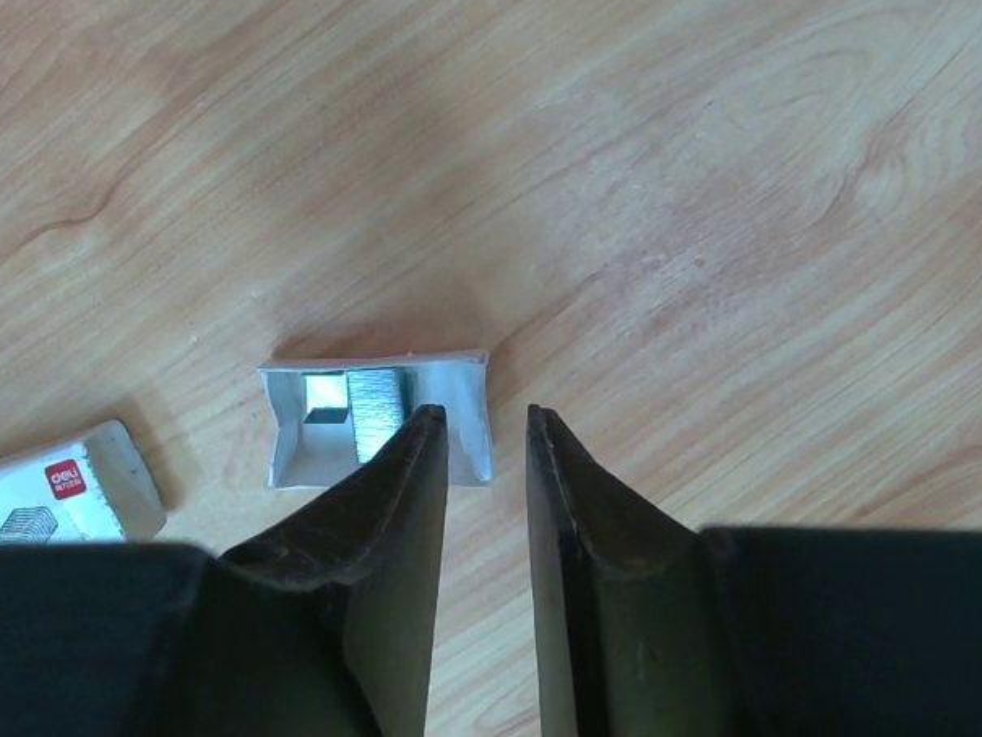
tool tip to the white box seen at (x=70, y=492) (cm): 9.4
